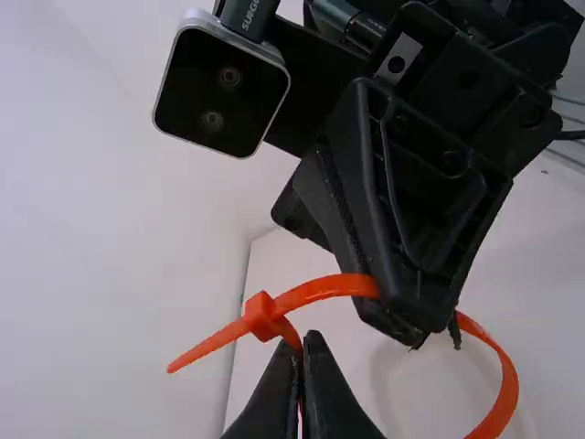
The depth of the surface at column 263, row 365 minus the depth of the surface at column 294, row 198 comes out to 46.6 cm.
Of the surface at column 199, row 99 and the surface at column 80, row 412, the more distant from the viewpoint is the surface at column 80, row 412.
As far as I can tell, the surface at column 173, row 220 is 75.5 cm from the camera.
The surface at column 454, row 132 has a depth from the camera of 12.8 cm.
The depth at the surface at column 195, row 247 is 77.7 cm.
